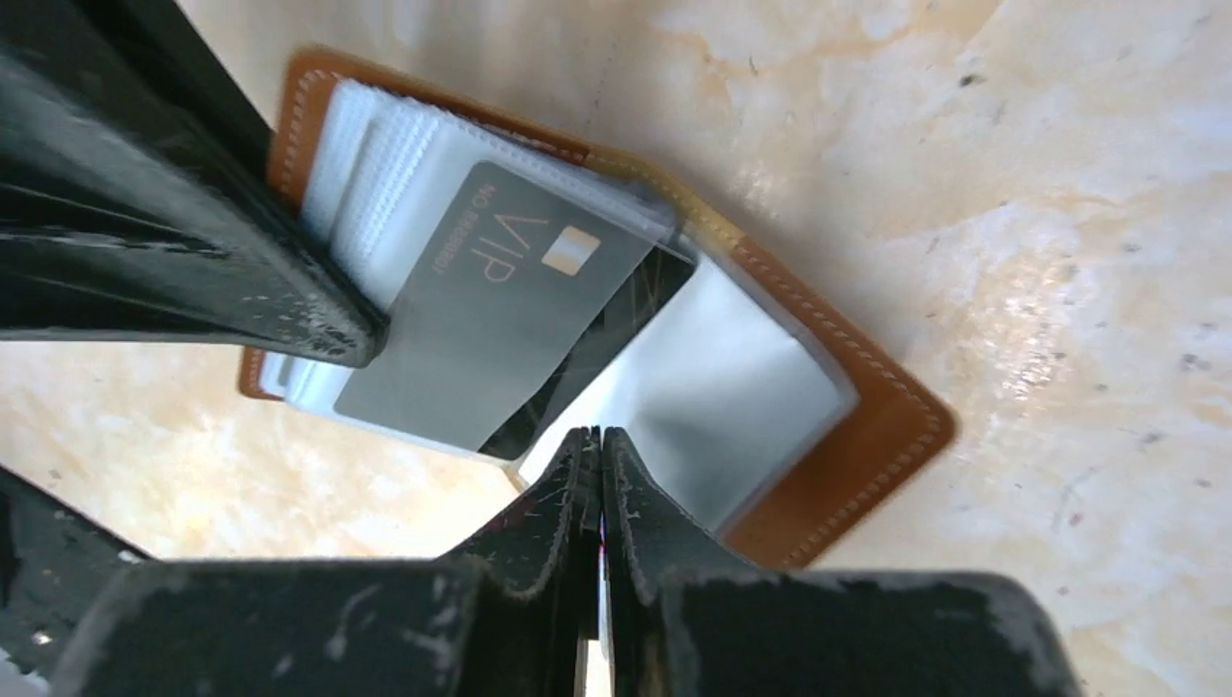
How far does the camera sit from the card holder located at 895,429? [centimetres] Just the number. 11.9
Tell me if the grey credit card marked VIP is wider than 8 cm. no
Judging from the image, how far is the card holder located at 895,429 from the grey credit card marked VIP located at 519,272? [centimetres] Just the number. 8.1
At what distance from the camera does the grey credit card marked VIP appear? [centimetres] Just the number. 13.3
